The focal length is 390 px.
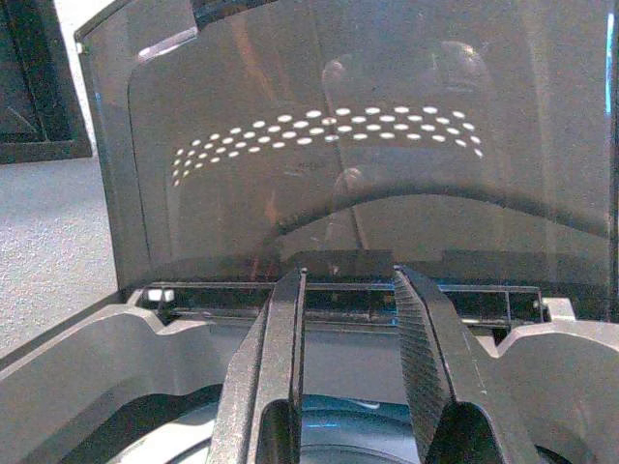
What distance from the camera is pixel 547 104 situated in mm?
252

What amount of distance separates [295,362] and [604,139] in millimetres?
264

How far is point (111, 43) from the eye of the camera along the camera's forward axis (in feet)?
1.197

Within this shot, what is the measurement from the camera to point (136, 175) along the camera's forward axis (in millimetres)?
386

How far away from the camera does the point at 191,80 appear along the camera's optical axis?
343 mm

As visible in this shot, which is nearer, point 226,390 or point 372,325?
point 226,390

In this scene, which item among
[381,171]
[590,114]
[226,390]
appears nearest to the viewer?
[226,390]

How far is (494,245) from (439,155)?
0.248 ft

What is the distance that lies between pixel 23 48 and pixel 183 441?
1.701 feet

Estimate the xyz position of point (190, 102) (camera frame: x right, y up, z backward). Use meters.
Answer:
(-0.108, 0.112, -0.349)

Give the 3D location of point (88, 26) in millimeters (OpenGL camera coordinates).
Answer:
(-212, 192, -370)

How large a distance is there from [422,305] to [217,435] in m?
0.049

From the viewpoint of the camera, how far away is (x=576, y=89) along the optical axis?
244 millimetres

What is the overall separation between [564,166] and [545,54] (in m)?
0.072

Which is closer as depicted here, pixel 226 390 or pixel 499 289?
pixel 226 390

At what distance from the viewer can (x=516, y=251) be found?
0.273 m

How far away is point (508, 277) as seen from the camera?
0.276 m

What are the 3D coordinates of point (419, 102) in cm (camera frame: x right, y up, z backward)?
(7.9, 9.1, -28.4)

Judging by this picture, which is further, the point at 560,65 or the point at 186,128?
the point at 186,128

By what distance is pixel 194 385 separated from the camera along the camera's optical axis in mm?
371

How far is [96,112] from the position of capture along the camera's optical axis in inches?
15.07

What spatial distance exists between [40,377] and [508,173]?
39.0 centimetres

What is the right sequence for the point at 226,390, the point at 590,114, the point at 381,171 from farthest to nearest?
1. the point at 381,171
2. the point at 590,114
3. the point at 226,390
